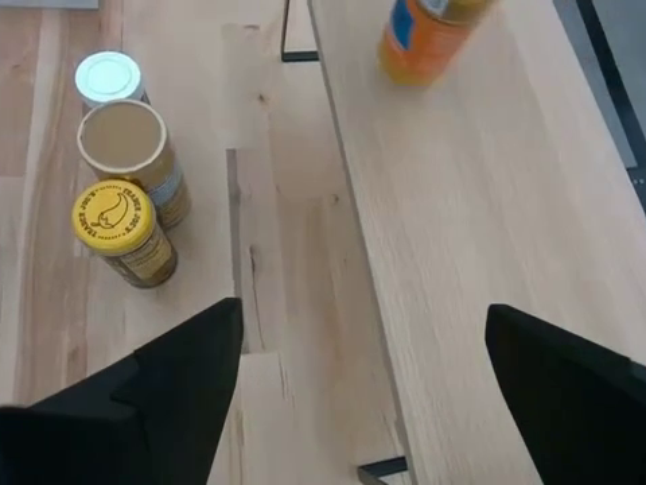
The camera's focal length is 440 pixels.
Prompt: Determine whether the tan-lidded jar @ (123, 139) is positioned to the right of the gripper in the frame. Reply YES or NO.
Response: NO.

Prompt: How far should the fingers shift up or down, in the wrist frame, to be in line with the tan-lidded jar @ (123, 139)? Tell me briefly.
Response: Shift 20 millimetres up to line up.

Prompt: What's the forward offset of the tan-lidded jar @ (123, 139) from the fingertips along the tool axis? Tell me briefly.
Response: About 208 millimetres.

